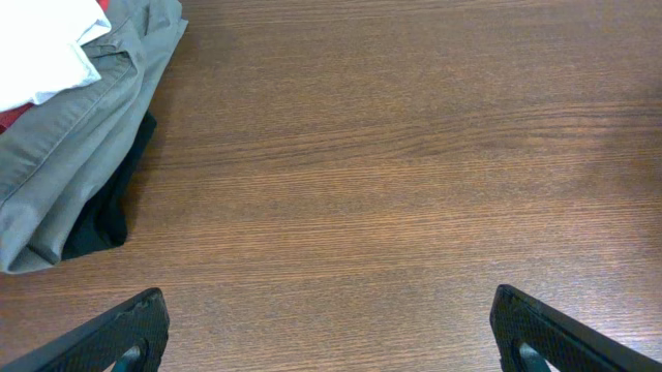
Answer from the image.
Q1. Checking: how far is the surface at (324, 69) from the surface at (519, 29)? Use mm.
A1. Looks like 216 millimeters.

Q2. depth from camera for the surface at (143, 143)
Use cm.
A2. It's about 31.5 centimeters away.

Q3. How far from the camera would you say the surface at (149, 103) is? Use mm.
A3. Roughly 342 millimeters.

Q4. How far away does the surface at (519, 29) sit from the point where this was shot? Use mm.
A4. Approximately 359 millimeters.

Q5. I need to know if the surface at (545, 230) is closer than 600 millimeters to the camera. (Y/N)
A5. Y

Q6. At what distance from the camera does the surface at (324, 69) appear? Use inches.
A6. It's 13.8 inches away.

